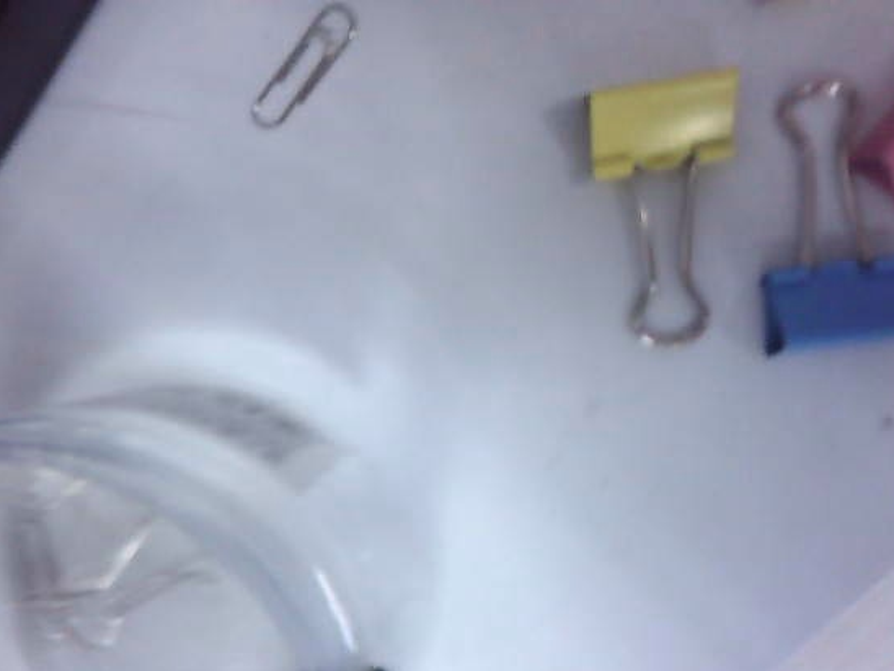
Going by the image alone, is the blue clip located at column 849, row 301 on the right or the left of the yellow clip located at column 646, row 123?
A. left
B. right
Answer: B
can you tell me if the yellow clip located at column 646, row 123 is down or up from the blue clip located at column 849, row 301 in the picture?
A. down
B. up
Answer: B
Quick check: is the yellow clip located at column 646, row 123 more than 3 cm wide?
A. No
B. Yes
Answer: A
